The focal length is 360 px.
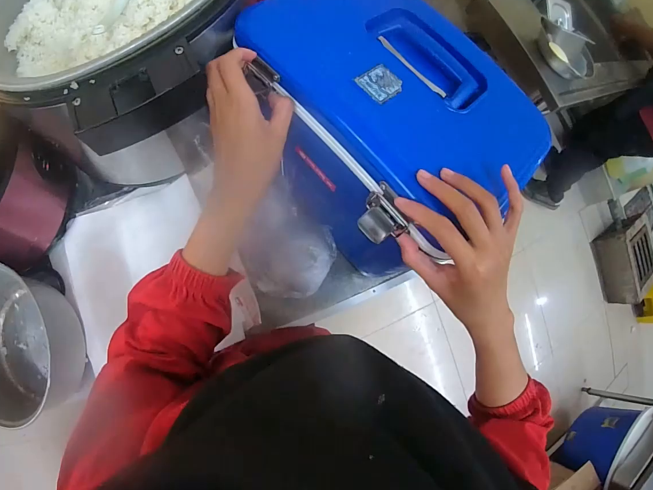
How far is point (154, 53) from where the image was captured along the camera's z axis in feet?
0.806

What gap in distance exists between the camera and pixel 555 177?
1.524m

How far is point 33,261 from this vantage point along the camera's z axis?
40.7 centimetres

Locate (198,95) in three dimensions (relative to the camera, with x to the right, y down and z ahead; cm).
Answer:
(-11.7, -13.9, 29.1)

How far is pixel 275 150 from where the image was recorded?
283mm

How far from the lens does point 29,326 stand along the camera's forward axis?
41.2 centimetres

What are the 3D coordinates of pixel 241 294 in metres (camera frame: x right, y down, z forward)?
(-0.122, 0.073, 0.498)

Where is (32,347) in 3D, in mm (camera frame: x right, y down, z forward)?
(-466, 176, 405)

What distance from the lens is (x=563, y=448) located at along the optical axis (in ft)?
3.760

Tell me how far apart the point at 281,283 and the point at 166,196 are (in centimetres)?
23.4

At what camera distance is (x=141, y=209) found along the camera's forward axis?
504 millimetres

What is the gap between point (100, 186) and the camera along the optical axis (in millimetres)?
526

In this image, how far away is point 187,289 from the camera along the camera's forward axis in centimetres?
28.8

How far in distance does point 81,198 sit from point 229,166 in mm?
403
